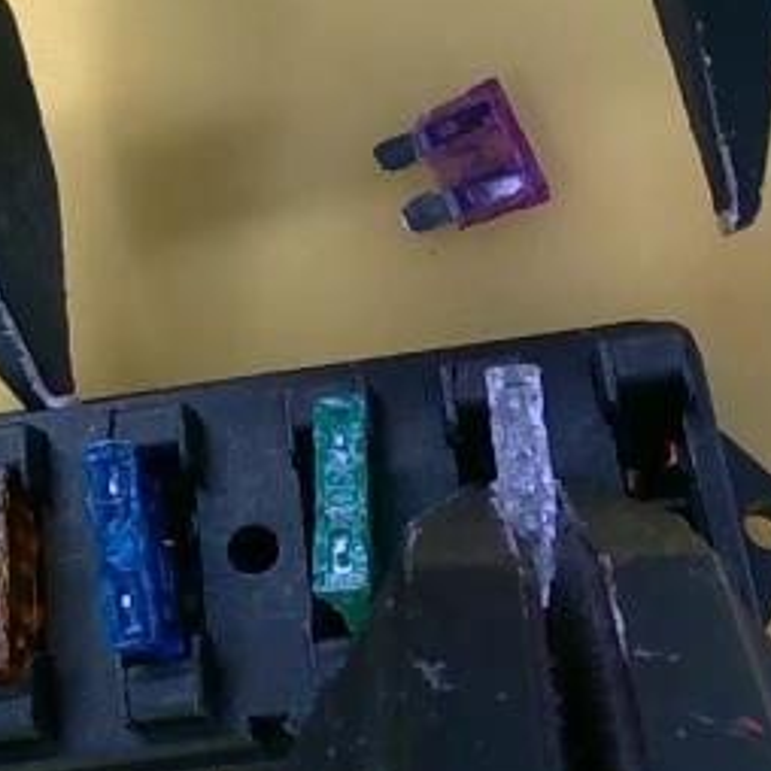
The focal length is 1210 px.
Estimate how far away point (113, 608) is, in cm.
10.6
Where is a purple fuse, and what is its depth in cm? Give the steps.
Location: (472, 144)
Opposite edges: (432, 109), (485, 219)
Size in the image = sqrt((485 - 432)^2 + (219 - 109)^2) = 122 px
Physical size: about 1.6 cm
Depth = focal length * physical size / size in the image = 1210 * 1.6 / 122 = 15.9 cm
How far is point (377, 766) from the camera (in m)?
0.065
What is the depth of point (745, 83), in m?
0.117
